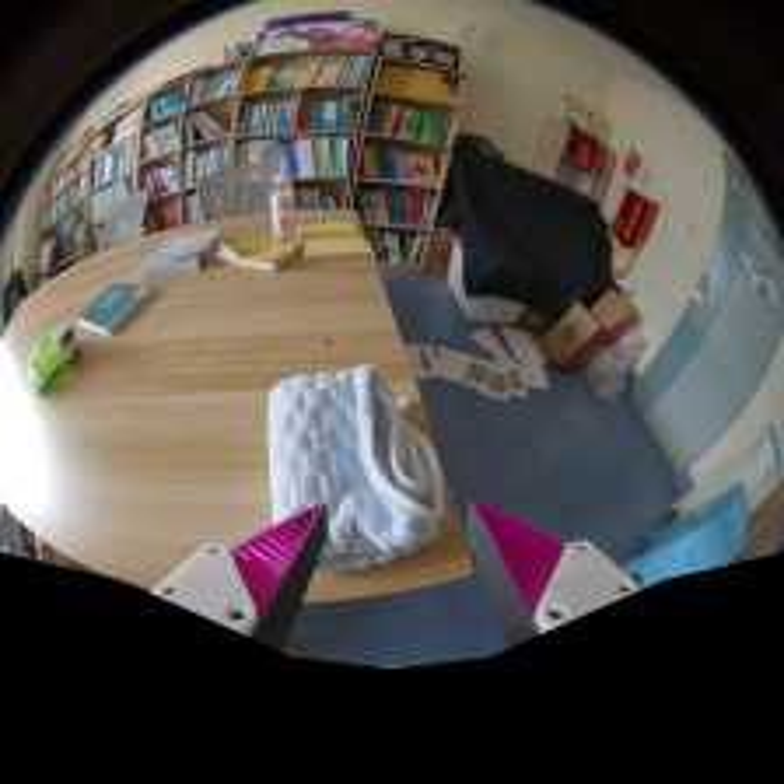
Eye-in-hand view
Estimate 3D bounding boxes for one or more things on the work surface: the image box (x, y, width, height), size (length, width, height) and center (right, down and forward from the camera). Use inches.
light blue towel: [270, 364, 174, 206]; [8.2, 7.0, 3.6]; [-1.6, 3.1, 12.7] in

